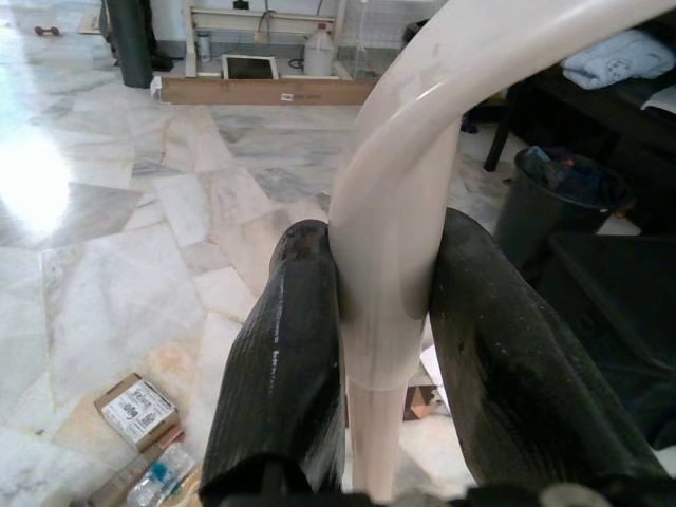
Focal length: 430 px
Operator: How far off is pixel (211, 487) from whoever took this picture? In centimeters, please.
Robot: It's 7.5 cm away.
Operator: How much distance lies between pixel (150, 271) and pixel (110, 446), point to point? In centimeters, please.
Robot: Estimated: 42.9 cm.
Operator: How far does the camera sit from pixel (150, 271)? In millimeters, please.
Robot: It's roughly 1050 mm from the lens.
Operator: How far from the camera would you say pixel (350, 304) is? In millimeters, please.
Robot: Maybe 87 mm.
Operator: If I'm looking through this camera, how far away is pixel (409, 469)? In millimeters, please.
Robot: About 764 mm from the camera.
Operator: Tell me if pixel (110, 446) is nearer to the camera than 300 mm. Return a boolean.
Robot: false
